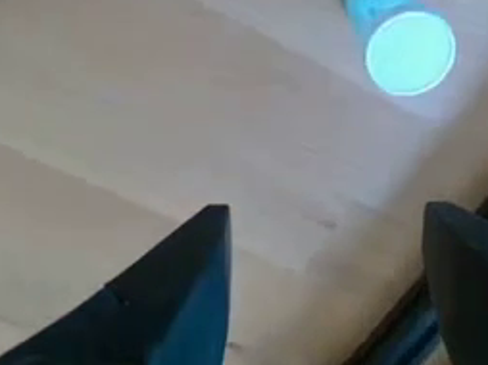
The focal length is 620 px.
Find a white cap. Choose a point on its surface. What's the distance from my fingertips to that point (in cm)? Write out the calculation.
Where the fingertips would meet: pixel (327, 233), depth ≈ 10.9 cm
White cap: pixel (410, 48), depth ≈ 17.4 cm
Ahead = object depth - fingertip depth = 17.4 - 10.9 = 6.5 cm
Right of the fingertips ≈ 3.0 cm
Down from the fingertips ≈ -4.1 cm
Total distance = √(ahead² + right² + down²) = √(6.5² + 3.0² + (-4.1)²) = 8.2 cm
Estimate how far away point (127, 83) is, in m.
0.24
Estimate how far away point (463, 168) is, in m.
0.27
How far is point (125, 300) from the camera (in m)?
0.07
